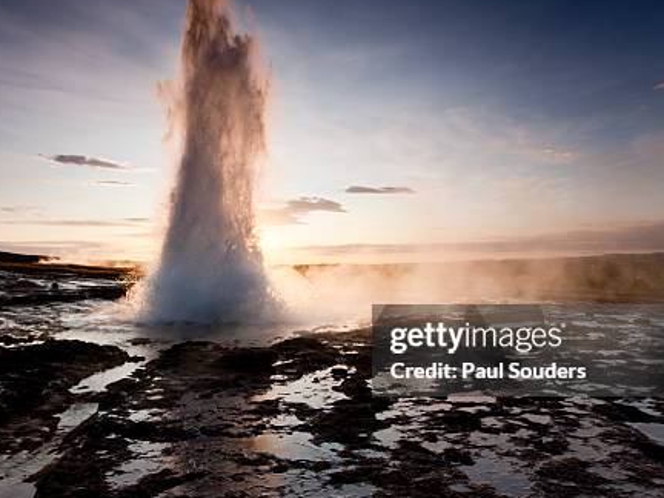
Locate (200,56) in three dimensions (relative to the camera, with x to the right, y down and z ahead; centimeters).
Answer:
(-545, -796, 2064)

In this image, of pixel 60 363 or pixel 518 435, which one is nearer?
pixel 518 435

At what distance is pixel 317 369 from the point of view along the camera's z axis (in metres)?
12.3

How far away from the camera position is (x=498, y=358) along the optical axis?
14.4m

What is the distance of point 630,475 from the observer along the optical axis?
6667 millimetres

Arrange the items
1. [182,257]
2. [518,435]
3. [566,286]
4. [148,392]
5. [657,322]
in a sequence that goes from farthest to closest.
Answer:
1. [566,286]
2. [657,322]
3. [182,257]
4. [148,392]
5. [518,435]

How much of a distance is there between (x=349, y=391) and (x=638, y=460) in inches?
191

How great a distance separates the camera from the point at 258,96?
21980 millimetres

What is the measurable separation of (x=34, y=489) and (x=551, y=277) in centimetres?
6273

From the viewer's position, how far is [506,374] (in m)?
12.6

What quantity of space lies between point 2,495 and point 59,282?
165ft

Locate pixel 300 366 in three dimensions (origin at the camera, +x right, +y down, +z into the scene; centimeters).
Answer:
(-80, 288, 1252)

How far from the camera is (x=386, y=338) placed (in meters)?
16.9

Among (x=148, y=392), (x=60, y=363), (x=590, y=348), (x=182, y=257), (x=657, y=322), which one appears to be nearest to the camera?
(x=148, y=392)

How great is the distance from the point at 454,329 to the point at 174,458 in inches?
545

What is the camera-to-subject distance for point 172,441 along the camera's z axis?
7215mm

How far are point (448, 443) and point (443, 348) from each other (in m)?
8.85

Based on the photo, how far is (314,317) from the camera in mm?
22034

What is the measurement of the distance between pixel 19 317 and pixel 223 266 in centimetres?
905

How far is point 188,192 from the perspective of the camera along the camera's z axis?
779 inches

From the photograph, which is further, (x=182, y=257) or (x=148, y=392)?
(x=182, y=257)

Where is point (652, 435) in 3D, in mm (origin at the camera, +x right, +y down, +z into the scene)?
(4915, 2885, 8388)

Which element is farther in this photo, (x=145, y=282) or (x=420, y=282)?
(x=420, y=282)
